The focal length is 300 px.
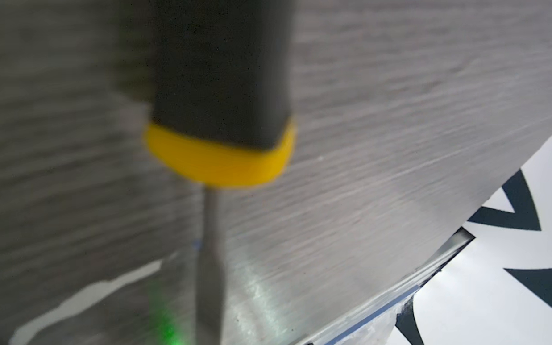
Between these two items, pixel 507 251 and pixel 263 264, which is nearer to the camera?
pixel 263 264

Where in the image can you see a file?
[217, 63]

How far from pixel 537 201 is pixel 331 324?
214mm

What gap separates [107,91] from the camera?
0.03 meters

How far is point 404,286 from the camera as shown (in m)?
0.34

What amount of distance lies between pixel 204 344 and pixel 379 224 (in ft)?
0.29

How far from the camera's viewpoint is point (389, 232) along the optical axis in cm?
16.8

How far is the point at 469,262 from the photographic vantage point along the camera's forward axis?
37.7 centimetres

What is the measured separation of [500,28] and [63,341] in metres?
0.13

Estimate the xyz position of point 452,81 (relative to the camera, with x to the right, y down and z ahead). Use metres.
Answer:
(0.043, -0.021, 0.093)

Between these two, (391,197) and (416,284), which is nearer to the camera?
(391,197)

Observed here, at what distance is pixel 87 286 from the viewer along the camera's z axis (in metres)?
0.05

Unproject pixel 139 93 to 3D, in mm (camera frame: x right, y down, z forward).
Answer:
(-18, -10, 37)

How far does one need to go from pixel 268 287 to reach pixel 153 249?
0.212 feet

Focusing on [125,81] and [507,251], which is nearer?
[125,81]

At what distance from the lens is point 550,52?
0.13 metres

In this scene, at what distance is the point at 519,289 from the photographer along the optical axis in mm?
348

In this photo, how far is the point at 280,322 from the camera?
160mm
